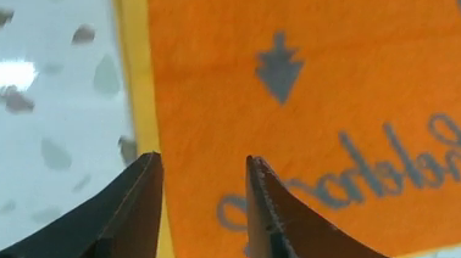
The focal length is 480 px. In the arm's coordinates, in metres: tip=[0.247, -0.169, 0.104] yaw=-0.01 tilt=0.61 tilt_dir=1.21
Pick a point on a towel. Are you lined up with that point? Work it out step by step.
Towel: at (340, 5)
Where the gripper would land if lowered straight down: (167, 88)
Gap right in the picture ≈ 0.088 m
Gap up in the picture ≈ 0.038 m
Picture right, in the arm's axes = (cos(yaw), sin(yaw)) = (cos(-0.01), sin(-0.01)) = (1.000, -0.010)
Picture up, in the arm's axes = (-sin(yaw), cos(yaw)) = (0.010, 1.000)
Move = gap right × picture right + gap up × picture up = 0.088 × (1.000, -0.010) + 0.038 × (0.010, 1.000) = (0.088, 0.037) m
Goal = tip + move = (0.247, -0.169) + (0.088, 0.037) = (0.335, -0.132) m
Length of the move = √(0.088² + 0.037²) = 0.095 m
Lined up (within 0.02 m)? 0.095 ≥ 0.02, so no
